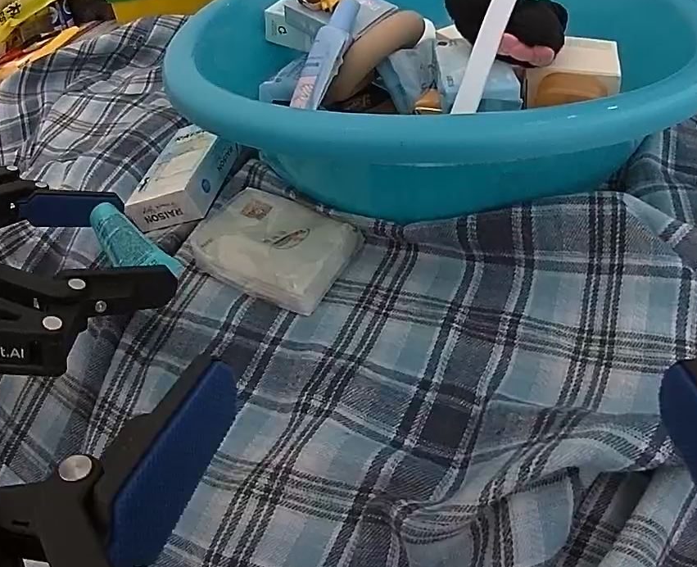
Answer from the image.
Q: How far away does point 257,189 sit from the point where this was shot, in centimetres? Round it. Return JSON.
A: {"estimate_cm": 29}
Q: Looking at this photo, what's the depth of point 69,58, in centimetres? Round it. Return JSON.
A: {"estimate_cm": 47}
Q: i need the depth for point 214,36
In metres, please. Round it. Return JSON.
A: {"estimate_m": 0.30}
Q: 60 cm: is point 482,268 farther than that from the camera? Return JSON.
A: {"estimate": false}
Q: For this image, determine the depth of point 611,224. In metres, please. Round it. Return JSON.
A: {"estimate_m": 0.20}
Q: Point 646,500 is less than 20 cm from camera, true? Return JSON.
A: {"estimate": true}
